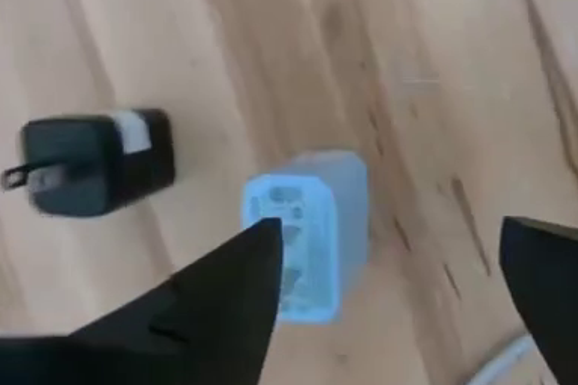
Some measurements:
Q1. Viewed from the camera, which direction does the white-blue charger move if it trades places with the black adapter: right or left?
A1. left

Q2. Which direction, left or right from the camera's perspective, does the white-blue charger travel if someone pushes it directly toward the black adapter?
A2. left

